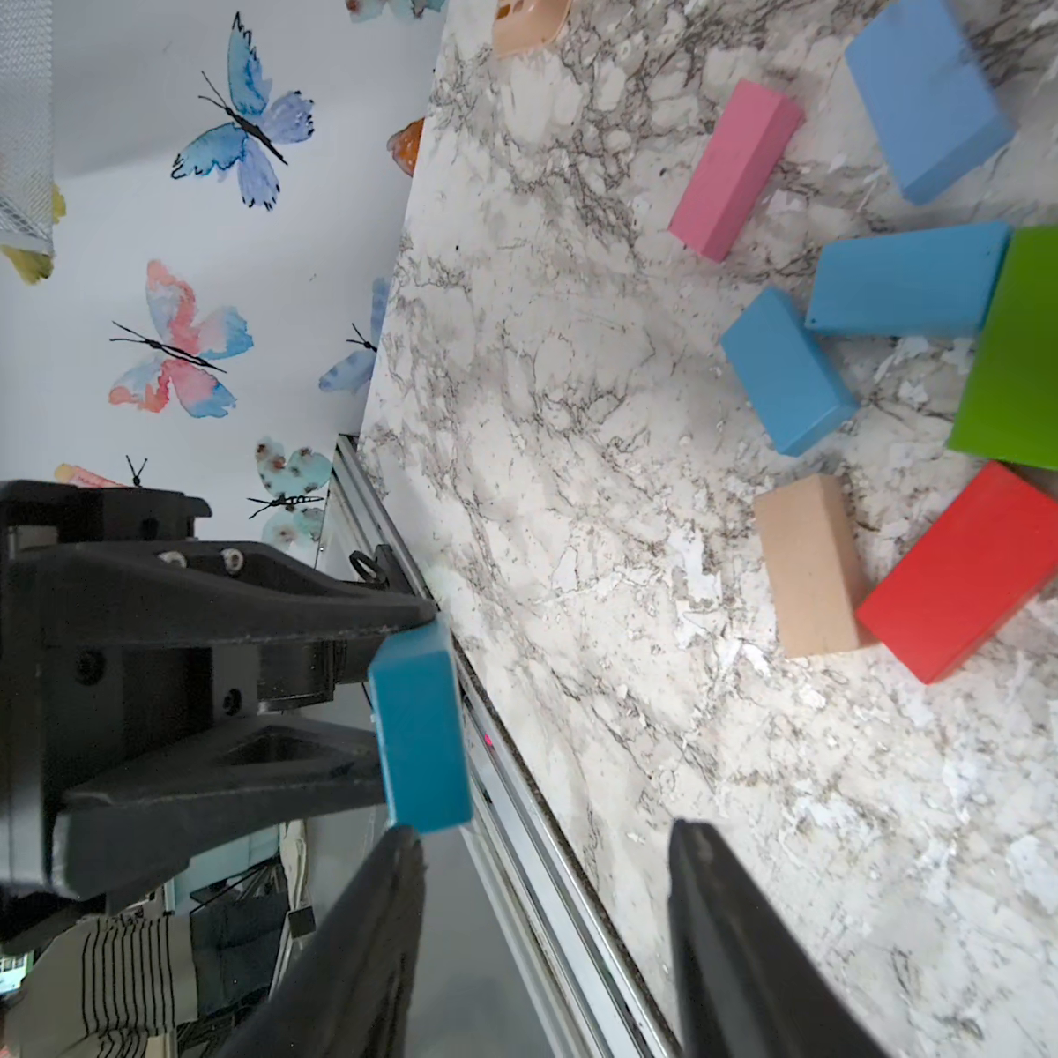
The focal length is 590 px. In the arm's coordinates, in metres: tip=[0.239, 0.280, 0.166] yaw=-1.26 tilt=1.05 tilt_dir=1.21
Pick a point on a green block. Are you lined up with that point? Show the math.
Green block: at (1056, 344)
Going straight down, the gripper lands at: (947, 731)
Gap right in the image ~ 0.038 m
Gap up in the image ~ 0.103 m
Image right, in the arm's axes = (cos(yaw), sin(yaw)) = (cos(-1.26), sin(-1.26)) = (0.306, -0.952)
Image up, in the arm's axes = (-sin(yaw), cos(yaw)) = (0.952, 0.306)
Move = gap right * image right + gap up * image up = 0.038 * (0.306, -0.952) + 0.103 * (0.952, 0.306) = (0.110, -0.005) m
Target = tip + move = (0.239, 0.280) + (0.110, -0.005) = (0.349, 0.275) m
Distance to move = sqrt(0.110**2 + (-0.005)**2) = 0.110 m
Lined up (within 0.02 m)? 0.110 >= 0.02, so no
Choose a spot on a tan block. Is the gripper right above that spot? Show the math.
Tan block: at (814, 563)
Going straight down, the gripper lands at: (947, 731)
Gap right in the image ~ -0.034 m
Gap up in the image ~ 0.052 m
Image right, in the arm's axes = (cos(yaw), sin(yaw)) = (cos(-1.26), sin(-1.26)) = (0.306, -0.952)
Image up, in the arm's axes = (-sin(yaw), cos(yaw)) = (0.952, 0.306)
Move = gap right * image right + gap up * image up = -0.034 * (0.306, -0.952) + 0.052 * (0.952, 0.306) = (0.039, 0.048) m
Target = tip + move = (0.239, 0.280) + (0.039, 0.048) = (0.278, 0.328) m
Distance to move = sqrt(0.039**2 + 0.048**2) = 0.062 m
Lined up (within 0.02 m)? 0.062 >= 0.02, so no
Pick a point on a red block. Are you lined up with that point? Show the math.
Red block: at (979, 571)
Going straight down, the gripper lands at: (947, 731)
Gap right in the image ~ 0.016 m
Gap up in the image ~ 0.047 m
Image right, in the arm's axes = (cos(yaw), sin(yaw)) = (cos(-1.26), sin(-1.26)) = (0.306, -0.952)
Image up, in the arm's axes = (-sin(yaw), cos(yaw)) = (0.952, 0.306)
Move = gap right * image right + gap up * image up = 0.016 * (0.306, -0.952) + 0.047 * (0.952, 0.306) = (0.050, -0.001) m
Target = tip + move = (0.239, 0.280) + (0.050, -0.001) = (0.289, 0.279) m
Distance to move = sqrt(0.050**2 + (-0.001)**2) = 0.050 m
Lined up (within 0.02 m)? 0.050 >= 0.02, so no
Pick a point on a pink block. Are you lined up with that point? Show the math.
Pink block: at (733, 171)
Going straight down, the gripper lands at: (947, 731)
Gap right in the image ~ -0.059 m
Gap up in the image ~ 0.206 m
Image right, in the arm's axes = (cos(yaw), sin(yaw)) = (cos(-1.26), sin(-1.26)) = (0.306, -0.952)
Image up, in the arm's axes = (-sin(yaw), cos(yaw)) = (0.952, 0.306)
Move = gap right * image right + gap up * image up = -0.059 * (0.306, -0.952) + 0.206 * (0.952, 0.306) = (0.178, 0.119) m
Target = tip + move = (0.239, 0.280) + (0.178, 0.119) = (0.417, 0.399) m
Distance to move = sqrt(0.178**2 + 0.119**2) = 0.214 m
Lined up (within 0.02 m)? 0.214 >= 0.02, so no
